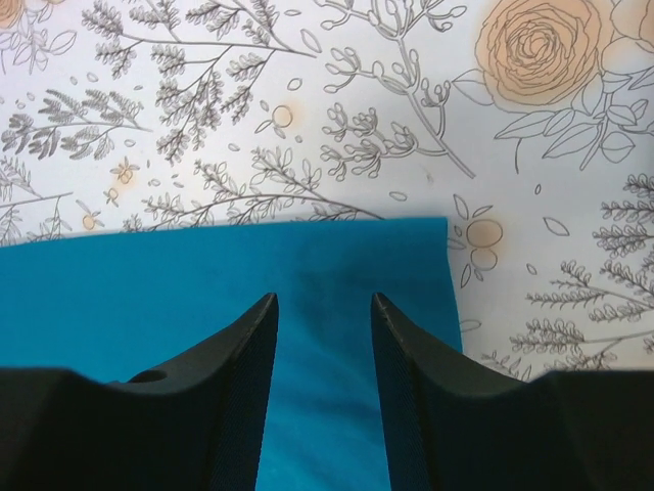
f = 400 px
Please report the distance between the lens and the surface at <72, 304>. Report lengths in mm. 245 mm.
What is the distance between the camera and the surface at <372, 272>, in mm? 171 mm.
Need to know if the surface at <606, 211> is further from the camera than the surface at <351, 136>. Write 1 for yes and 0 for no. 0
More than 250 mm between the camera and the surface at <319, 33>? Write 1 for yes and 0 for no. 0
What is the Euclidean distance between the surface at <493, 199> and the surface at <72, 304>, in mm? 245 mm.
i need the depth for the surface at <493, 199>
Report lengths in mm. 147 mm.
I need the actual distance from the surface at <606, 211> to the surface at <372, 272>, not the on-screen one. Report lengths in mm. 87 mm.
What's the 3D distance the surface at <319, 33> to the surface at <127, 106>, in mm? 104 mm.
